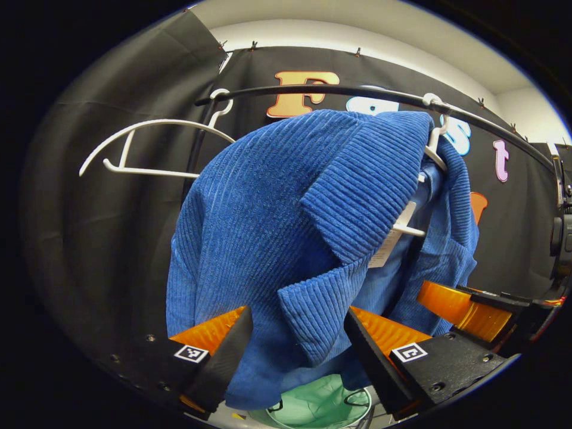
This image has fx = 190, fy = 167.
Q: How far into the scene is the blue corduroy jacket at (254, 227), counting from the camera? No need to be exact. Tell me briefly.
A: 4 inches or so.
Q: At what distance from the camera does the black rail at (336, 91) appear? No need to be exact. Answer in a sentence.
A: Its depth is about 8 inches.
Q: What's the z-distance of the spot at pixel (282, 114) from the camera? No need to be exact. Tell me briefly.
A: 26 inches.
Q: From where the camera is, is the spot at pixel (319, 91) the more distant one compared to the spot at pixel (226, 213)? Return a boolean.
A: true
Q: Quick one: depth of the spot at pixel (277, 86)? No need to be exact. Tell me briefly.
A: Roughly 9 inches.
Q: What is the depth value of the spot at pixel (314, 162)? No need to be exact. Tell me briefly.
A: About 4 inches.
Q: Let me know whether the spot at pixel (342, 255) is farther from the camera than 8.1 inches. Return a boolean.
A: false
